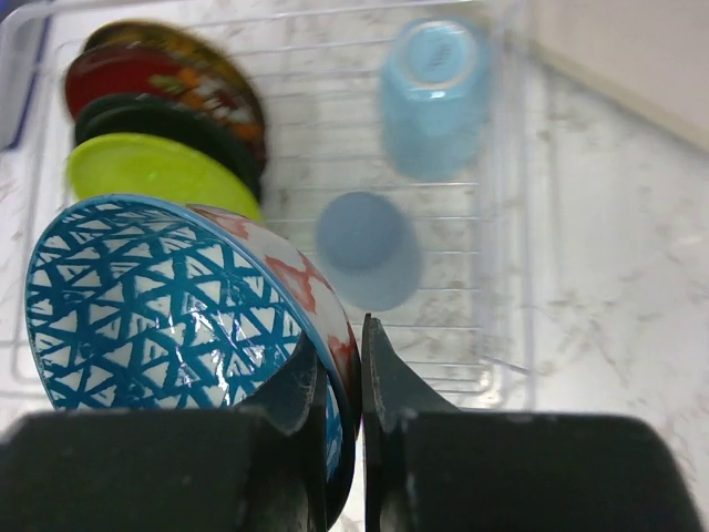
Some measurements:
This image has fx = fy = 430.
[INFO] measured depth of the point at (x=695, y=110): 29.3 cm.
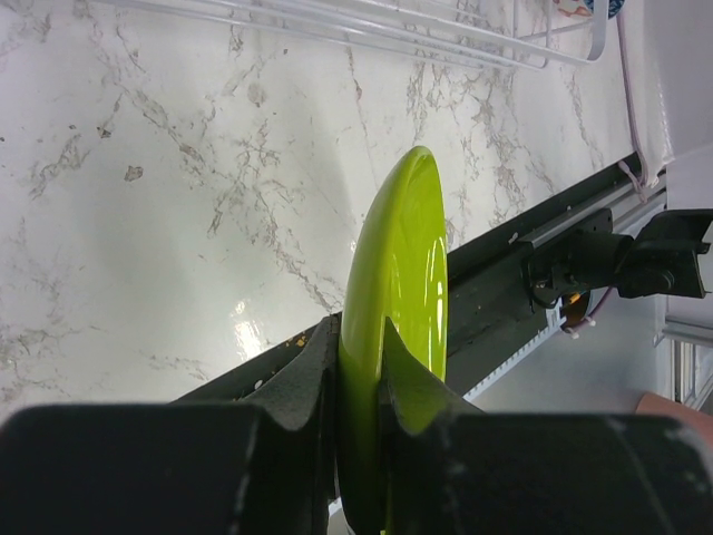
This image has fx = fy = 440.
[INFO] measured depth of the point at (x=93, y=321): 24.3 cm.
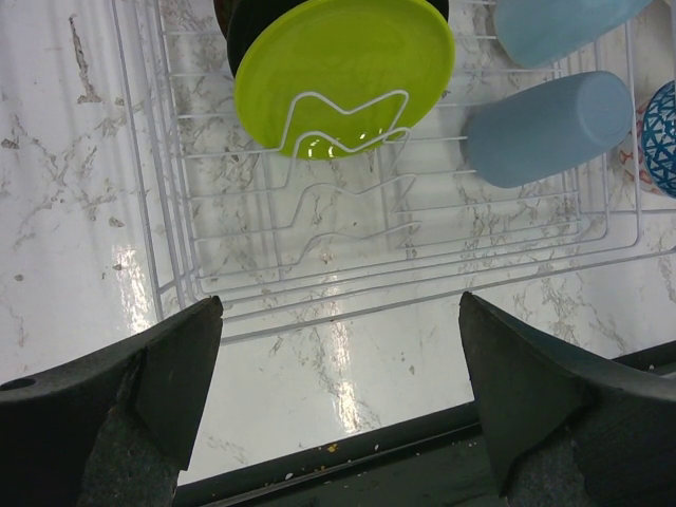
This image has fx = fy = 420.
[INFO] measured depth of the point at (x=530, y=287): 42.5 cm.
